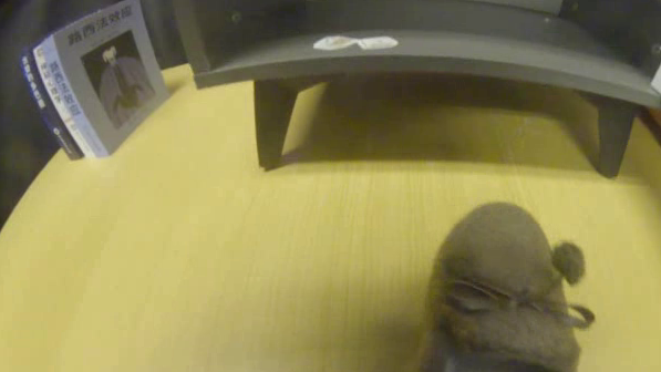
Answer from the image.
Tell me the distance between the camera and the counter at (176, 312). 23.5 cm.
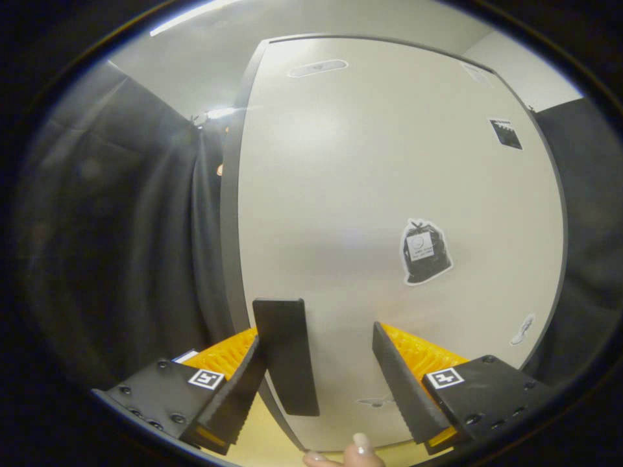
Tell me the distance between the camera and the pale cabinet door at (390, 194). 13.3 cm.
